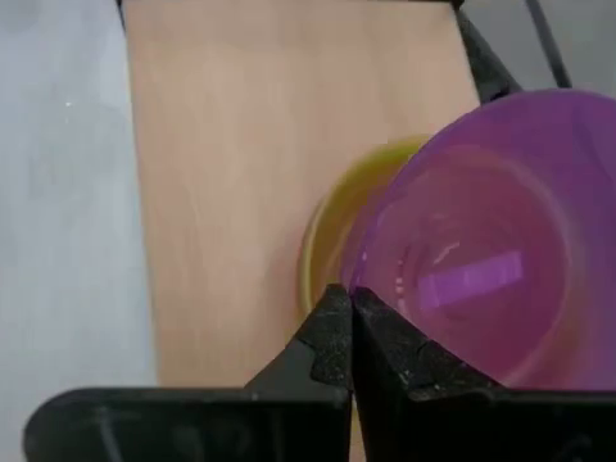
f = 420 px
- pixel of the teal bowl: not found
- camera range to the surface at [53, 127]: 8.2 in
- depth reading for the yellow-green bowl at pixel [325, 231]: 7.9 in
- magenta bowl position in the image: [511, 244]
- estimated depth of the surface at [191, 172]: 8.4 in
